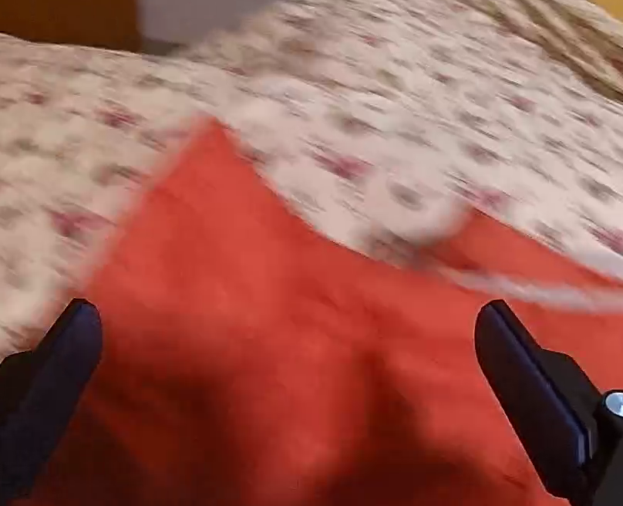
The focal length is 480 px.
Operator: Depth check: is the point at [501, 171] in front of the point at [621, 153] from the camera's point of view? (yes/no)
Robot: Yes
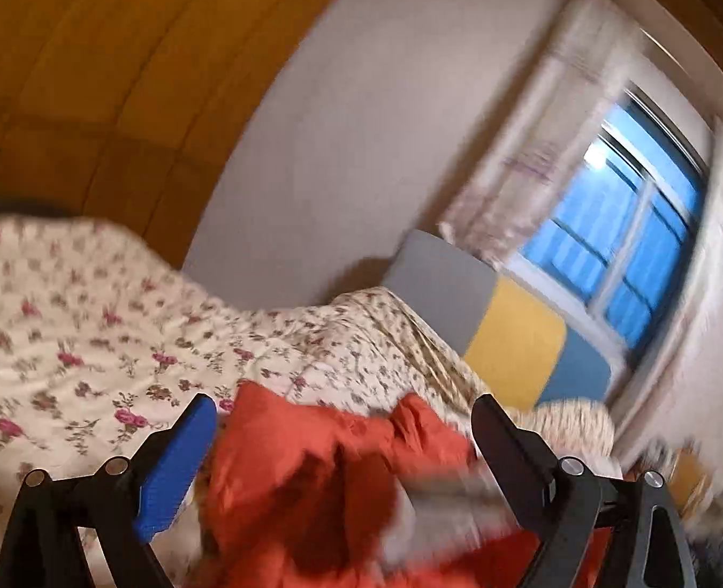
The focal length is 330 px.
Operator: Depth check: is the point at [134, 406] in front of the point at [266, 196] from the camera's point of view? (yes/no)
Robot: Yes
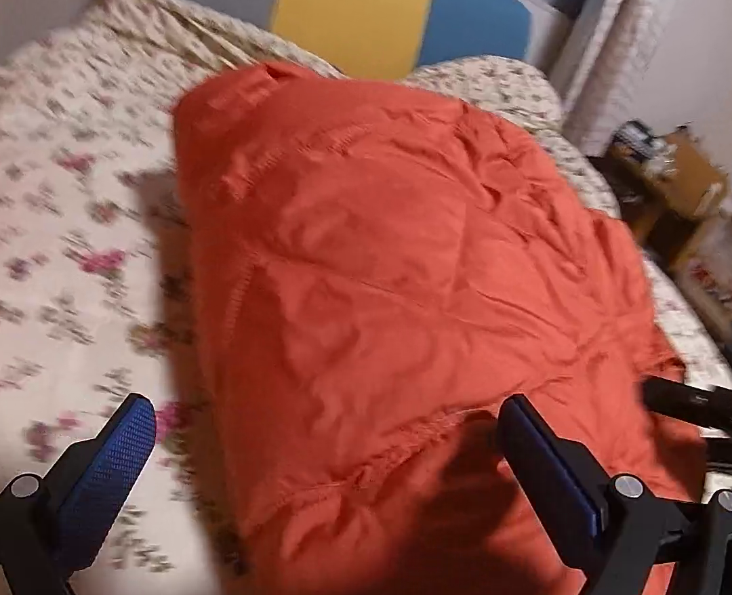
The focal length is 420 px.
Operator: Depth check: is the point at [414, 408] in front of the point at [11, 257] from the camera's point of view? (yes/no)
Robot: Yes
